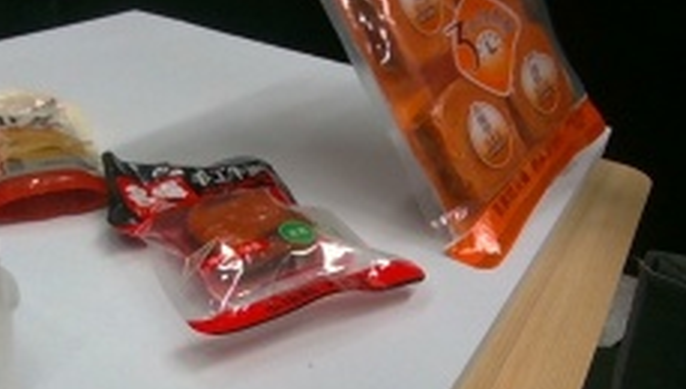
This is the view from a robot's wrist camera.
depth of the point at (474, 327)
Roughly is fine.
approximately 29 cm

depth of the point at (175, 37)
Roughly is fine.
approximately 65 cm

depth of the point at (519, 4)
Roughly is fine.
approximately 41 cm

